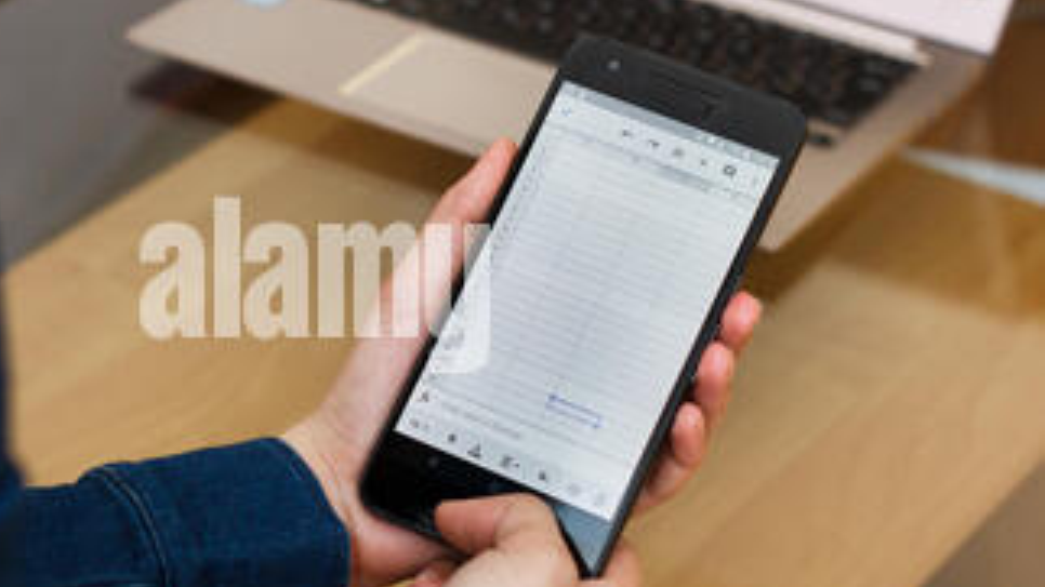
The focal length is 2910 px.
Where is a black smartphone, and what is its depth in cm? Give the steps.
Location: (589, 293)
Endpoints: (433, 533), (712, 79)
Size in pixels = sqrt((712 - 433)^2 + (533 - 79)^2) = 533 px
True size ≈ 17.7 cm
Distance = focal length * true size / size in pixels = 2910 * 17.7 / 533 = 96.6 cm
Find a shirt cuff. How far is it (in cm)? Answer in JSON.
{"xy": [235, 549], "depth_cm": 93.6}
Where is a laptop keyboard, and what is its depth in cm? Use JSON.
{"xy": [598, 8], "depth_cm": 123.1}
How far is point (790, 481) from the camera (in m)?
1.040
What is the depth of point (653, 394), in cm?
95.3
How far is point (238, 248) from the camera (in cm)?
115.8
